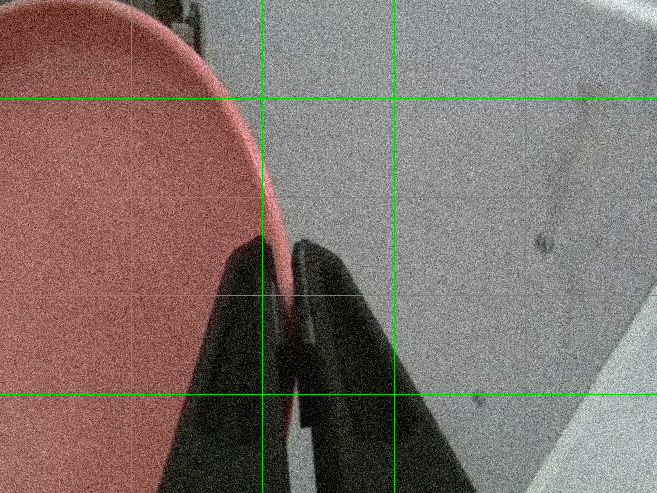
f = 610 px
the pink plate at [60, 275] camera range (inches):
6
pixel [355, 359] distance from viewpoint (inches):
4
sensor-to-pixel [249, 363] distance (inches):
4
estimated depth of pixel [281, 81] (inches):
14
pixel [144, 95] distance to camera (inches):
6
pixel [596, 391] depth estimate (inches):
9
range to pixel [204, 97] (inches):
5
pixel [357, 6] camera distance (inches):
12
